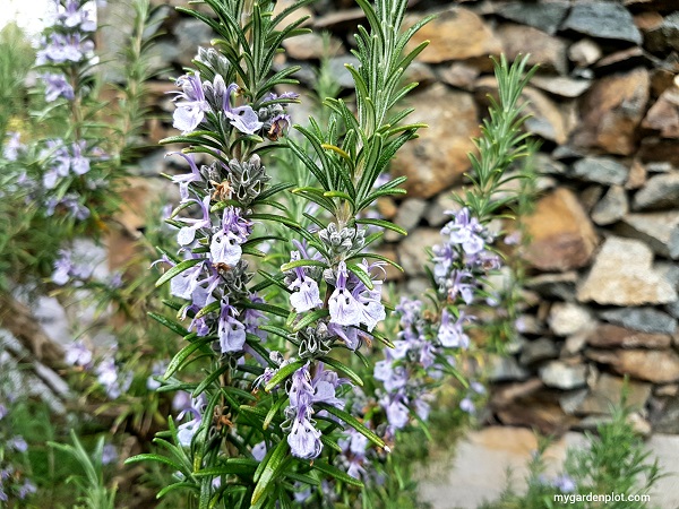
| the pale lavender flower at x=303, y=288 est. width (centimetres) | 0.8 |
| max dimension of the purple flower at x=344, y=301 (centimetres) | 1.7 |
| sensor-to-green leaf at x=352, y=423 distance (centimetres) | 18.2 |
